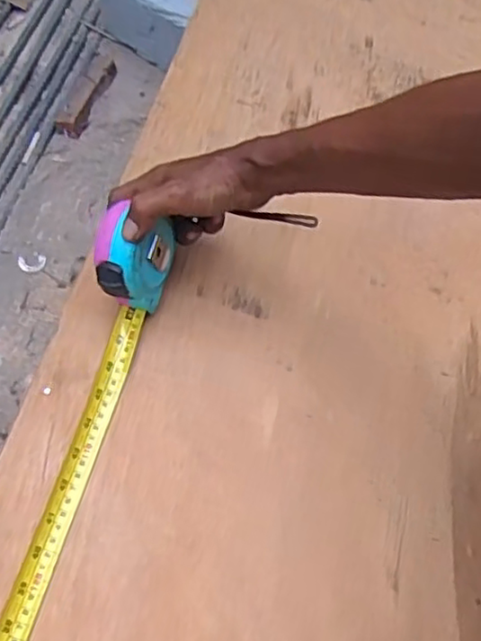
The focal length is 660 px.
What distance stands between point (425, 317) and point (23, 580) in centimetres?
41.4

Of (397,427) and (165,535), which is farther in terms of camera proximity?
(397,427)

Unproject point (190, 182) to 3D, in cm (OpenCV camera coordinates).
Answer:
(-3.7, -10.0, 48.7)

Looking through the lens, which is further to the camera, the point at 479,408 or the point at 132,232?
the point at 479,408

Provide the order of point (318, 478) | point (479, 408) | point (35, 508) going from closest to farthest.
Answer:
point (35, 508)
point (318, 478)
point (479, 408)

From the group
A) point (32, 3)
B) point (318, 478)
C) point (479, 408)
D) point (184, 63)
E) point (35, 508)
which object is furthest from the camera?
point (32, 3)

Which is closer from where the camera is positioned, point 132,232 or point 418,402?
point 132,232

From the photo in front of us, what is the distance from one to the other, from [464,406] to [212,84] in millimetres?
419

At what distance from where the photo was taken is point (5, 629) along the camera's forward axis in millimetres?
436

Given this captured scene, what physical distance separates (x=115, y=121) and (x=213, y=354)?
1.594 feet

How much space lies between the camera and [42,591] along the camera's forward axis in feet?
1.49

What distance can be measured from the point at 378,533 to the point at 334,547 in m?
0.04

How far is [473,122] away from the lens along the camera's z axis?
37.3cm

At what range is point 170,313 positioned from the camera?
22.64 inches

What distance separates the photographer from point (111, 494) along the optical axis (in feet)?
1.61

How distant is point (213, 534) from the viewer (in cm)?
49.7

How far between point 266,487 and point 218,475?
0.131ft

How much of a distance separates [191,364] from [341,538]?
0.609 ft

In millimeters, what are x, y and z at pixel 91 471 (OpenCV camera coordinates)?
(-114, 116, 499)

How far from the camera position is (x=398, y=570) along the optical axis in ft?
1.68

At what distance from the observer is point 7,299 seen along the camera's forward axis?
0.77 meters

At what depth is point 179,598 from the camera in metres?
0.47

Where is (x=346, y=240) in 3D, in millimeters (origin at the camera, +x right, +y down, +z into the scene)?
(102, -77, 645)
